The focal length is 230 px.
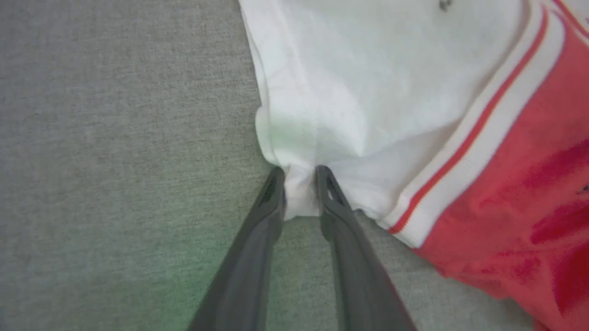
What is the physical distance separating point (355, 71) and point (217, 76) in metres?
0.06

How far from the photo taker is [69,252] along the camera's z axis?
8.7cm

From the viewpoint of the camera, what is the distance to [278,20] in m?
0.10

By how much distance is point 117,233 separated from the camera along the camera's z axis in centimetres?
8.9

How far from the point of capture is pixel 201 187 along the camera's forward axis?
0.302 feet

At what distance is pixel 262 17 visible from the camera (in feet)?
0.33

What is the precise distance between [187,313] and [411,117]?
0.13 metres

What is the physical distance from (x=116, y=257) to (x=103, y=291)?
0.01 m

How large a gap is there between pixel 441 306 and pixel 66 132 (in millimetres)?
180

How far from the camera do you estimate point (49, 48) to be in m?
0.10

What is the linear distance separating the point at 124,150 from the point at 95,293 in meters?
0.06

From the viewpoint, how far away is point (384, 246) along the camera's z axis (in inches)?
4.01

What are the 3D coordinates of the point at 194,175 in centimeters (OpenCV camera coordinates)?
(-4.1, 0.8, 9.2)

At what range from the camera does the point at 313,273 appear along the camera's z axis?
9.2 centimetres

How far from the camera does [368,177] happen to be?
103mm

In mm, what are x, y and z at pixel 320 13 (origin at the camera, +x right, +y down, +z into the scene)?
(13, -68, 106)

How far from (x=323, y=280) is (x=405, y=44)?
118mm

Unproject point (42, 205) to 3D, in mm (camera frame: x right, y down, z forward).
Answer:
(-105, 21, 88)
